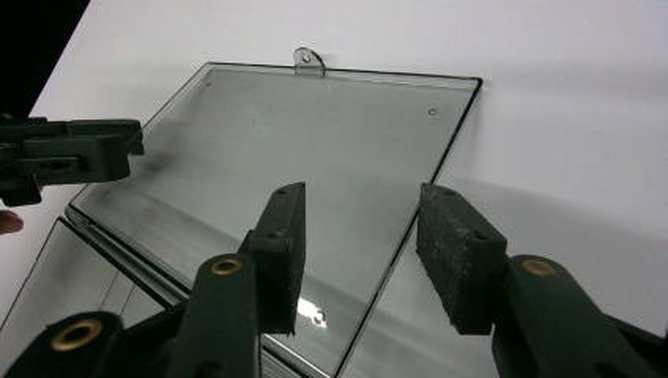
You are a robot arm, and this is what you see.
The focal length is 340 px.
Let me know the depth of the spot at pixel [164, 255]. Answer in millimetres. Roughly 197 mm.
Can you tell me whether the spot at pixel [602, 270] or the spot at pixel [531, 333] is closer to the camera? I'd say the spot at pixel [531, 333].
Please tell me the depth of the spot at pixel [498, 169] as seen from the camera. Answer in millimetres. Somewhere near 127 mm.
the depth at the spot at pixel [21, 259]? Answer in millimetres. 291 mm.
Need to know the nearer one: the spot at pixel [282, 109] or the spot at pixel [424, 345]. Looks like the spot at pixel [424, 345].
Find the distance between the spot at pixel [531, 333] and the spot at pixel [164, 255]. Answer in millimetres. Roughly 195 mm in a straight line.
